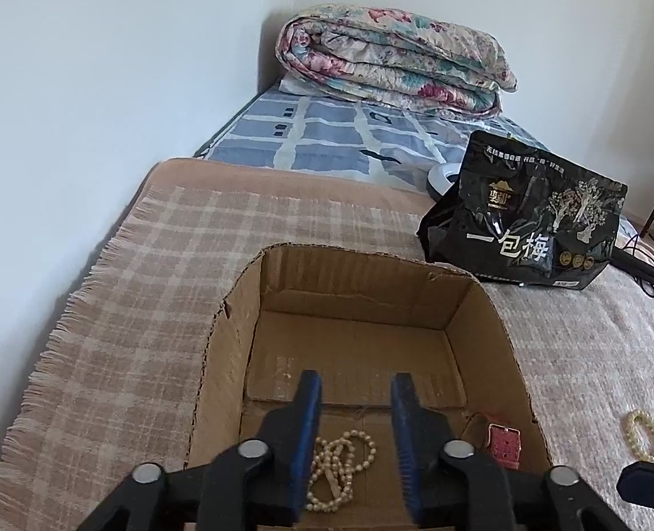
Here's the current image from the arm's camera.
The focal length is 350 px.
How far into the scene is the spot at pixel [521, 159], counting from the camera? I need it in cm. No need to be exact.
I'd estimate 28 cm.

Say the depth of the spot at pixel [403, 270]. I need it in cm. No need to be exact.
Estimated at 25 cm.

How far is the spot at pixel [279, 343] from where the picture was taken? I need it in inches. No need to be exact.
Roughly 10 in from the viewpoint.

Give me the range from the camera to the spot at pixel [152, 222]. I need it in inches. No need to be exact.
Roughly 14 in.

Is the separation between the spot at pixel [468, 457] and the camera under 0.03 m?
nope

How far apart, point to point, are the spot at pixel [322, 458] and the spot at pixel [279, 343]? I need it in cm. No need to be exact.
roughly 9 cm

